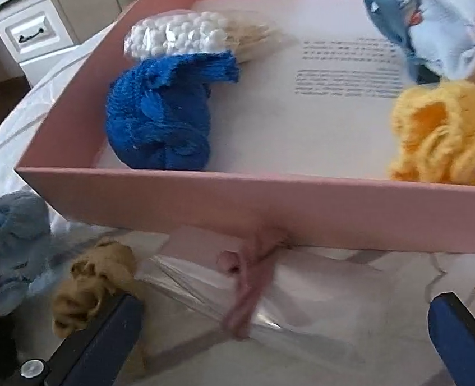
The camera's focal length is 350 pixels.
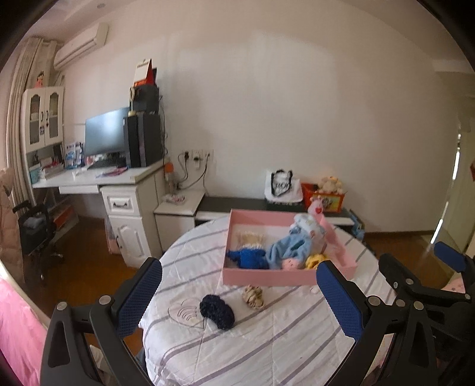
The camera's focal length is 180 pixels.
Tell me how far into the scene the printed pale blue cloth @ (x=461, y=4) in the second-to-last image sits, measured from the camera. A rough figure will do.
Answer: Roughly 10 centimeters
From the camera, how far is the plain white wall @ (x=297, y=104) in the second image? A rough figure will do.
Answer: Roughly 137 centimeters
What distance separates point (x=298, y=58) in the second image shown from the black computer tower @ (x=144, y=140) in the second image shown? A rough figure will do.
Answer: Roughly 148 centimeters
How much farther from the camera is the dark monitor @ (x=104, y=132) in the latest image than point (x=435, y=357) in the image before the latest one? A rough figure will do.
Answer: 140 centimeters
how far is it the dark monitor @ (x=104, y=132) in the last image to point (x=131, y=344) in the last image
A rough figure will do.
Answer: Roughly 198 centimeters
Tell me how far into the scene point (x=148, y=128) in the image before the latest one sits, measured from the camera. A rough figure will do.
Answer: Roughly 14 centimeters
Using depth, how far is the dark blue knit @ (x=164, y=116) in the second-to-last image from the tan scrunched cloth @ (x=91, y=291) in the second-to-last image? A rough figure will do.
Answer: Roughly 7 centimeters
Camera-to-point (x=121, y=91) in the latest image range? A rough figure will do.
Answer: Roughly 141 centimeters
